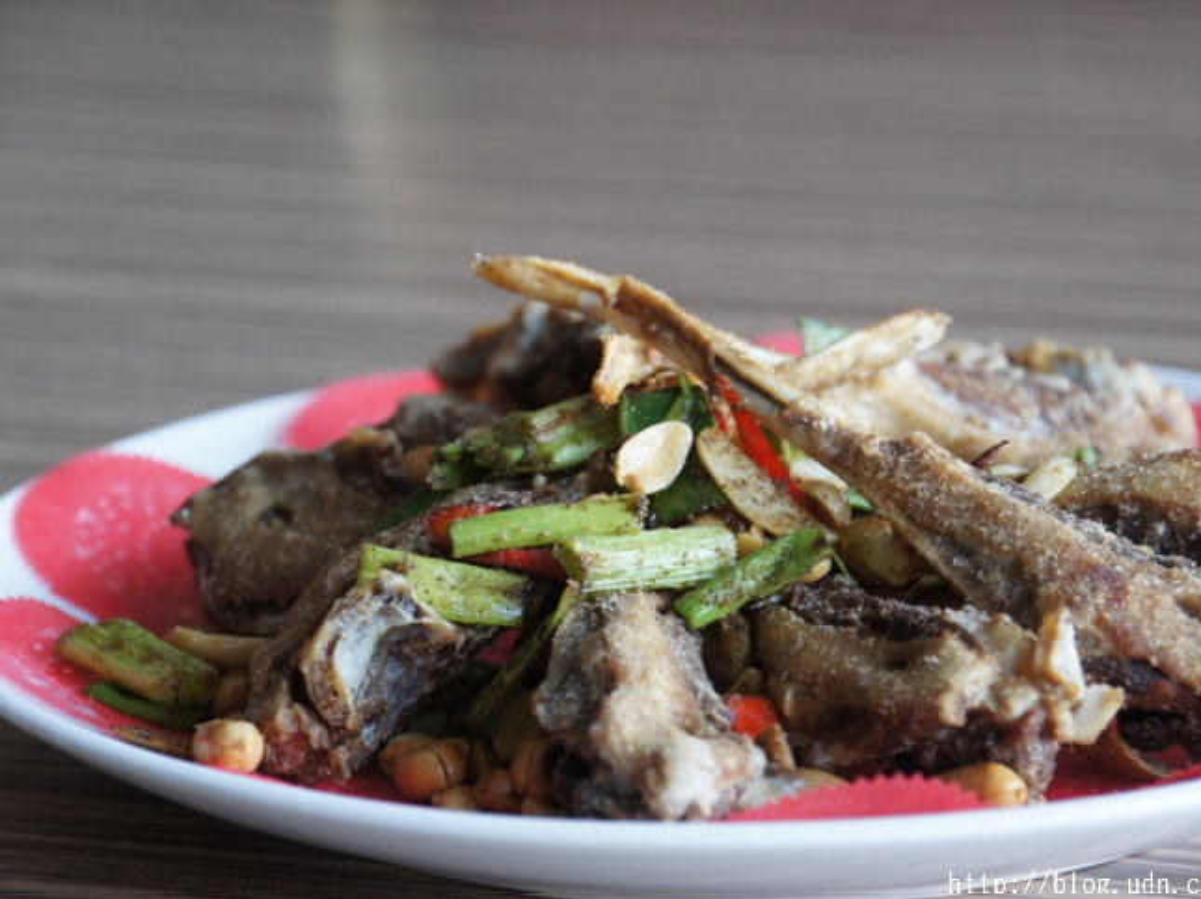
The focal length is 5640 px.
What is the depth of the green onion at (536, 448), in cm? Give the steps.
Edge pixels: (430, 468), (619, 422)
True span ≈ 3.4 cm
Apparent span = sqrt((619 - 430)^2 + (468 - 422)^2) = 195 px
Depth = focal length * true span / apparent span = 5640 * 3.4 / 195 = 98.3 cm
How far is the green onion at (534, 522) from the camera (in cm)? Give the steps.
Edge pixels: (450, 538), (643, 510)
True span ≈ 3.3 cm
Apparent span = sqrt((643 - 450)^2 + (538 - 510)^2) = 195 px
Depth = focal length * true span / apparent span = 5640 * 3.3 / 195 = 95.4 cm
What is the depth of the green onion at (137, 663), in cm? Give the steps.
Edge pixels: (71, 628), (211, 703)
True span ≈ 2.6 cm
Apparent span = sqrt((211 - 71)^2 + (703 - 628)^2) = 159 px
Depth = focal length * true span / apparent span = 5640 * 2.6 / 159 = 92.2 cm
